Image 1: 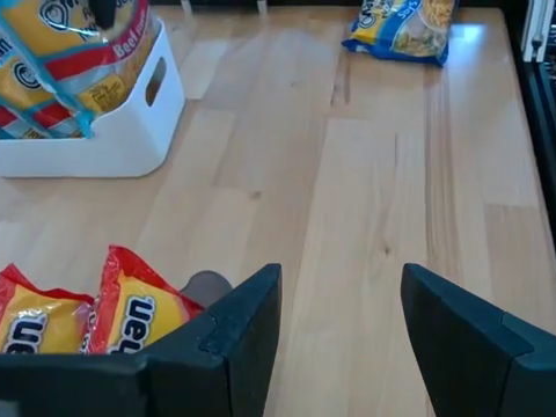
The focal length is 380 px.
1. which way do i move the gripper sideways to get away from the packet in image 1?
Right
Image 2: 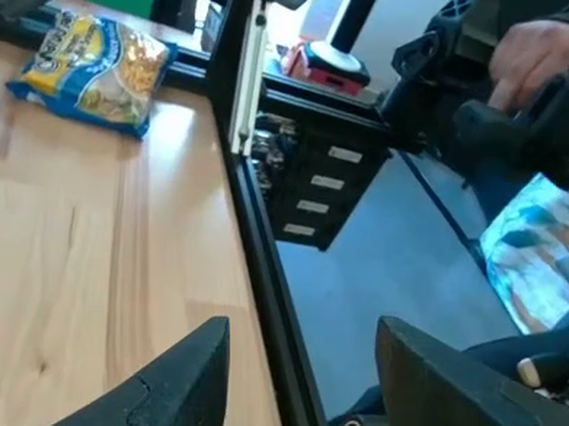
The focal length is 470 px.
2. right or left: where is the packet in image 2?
Left
